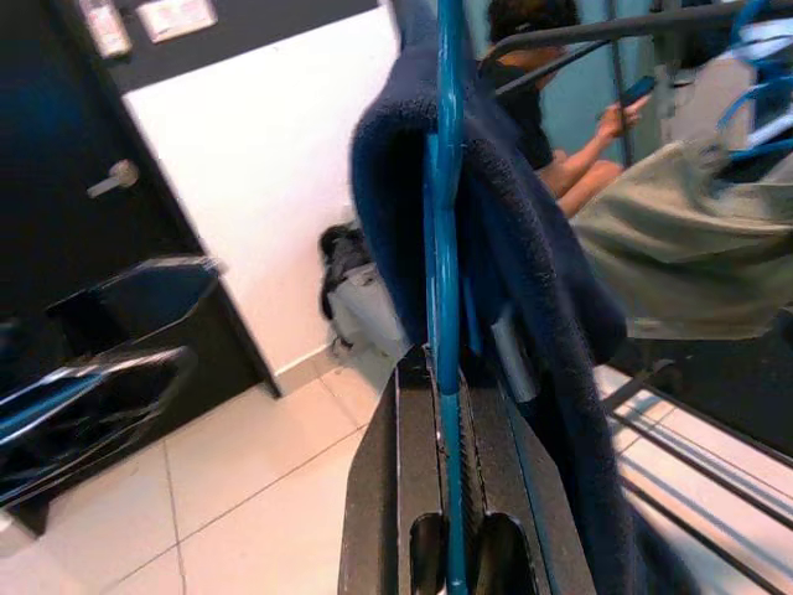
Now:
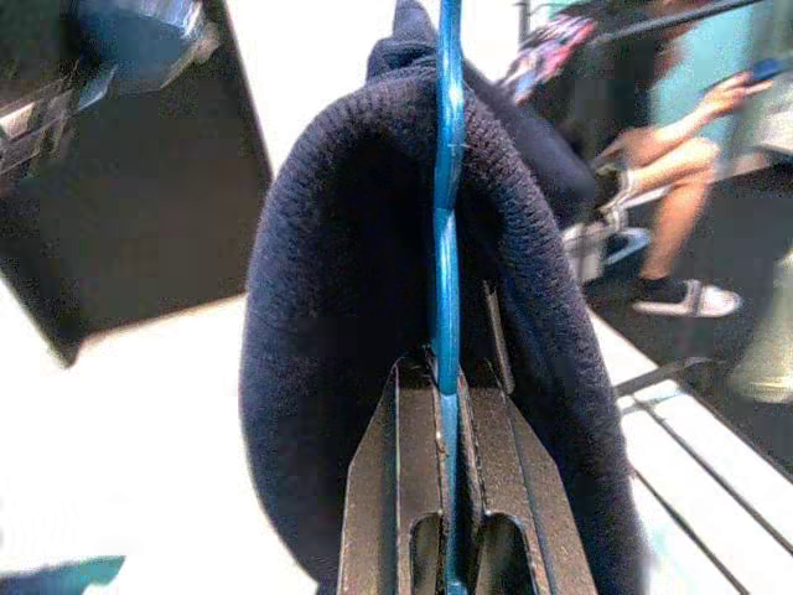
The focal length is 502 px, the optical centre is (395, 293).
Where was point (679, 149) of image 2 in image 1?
[587, 174]
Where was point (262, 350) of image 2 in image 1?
moved
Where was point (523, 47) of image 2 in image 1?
hidden
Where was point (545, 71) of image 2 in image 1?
hidden
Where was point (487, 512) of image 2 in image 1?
on the gripper
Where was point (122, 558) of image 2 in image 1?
out of view
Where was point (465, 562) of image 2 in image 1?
on the gripper
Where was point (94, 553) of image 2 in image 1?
out of view
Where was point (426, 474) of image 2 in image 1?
on the gripper
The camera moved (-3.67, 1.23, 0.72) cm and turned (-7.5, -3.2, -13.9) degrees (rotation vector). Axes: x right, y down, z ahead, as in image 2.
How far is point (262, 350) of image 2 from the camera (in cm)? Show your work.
Same point in image 1: it moved, so can't triangulate
Estimated depth ≈ 10.2 cm
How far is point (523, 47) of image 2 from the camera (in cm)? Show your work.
Same point in image 1: hidden, so can't triangulate
Estimated depth ≈ 102.0 cm
